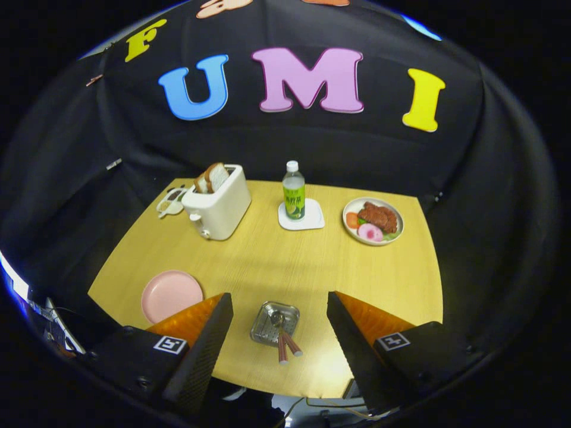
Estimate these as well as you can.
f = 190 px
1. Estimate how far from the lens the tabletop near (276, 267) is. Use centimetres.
48.8 centimetres
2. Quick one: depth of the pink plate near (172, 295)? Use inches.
16.6 inches
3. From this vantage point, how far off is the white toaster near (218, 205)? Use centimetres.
49.9 centimetres
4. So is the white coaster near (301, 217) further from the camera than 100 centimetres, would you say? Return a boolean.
false
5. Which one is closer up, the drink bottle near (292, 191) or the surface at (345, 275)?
the surface at (345, 275)
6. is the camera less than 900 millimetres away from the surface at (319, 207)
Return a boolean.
true
